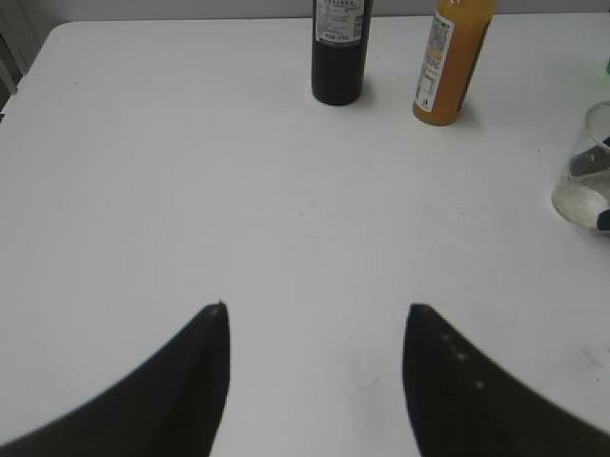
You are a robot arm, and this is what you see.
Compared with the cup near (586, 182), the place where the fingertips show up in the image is lower.
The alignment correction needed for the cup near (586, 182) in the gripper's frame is 223 millimetres to the right and 36 millimetres down.
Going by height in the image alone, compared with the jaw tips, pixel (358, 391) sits lower.
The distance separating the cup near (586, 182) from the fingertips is 351 millimetres.
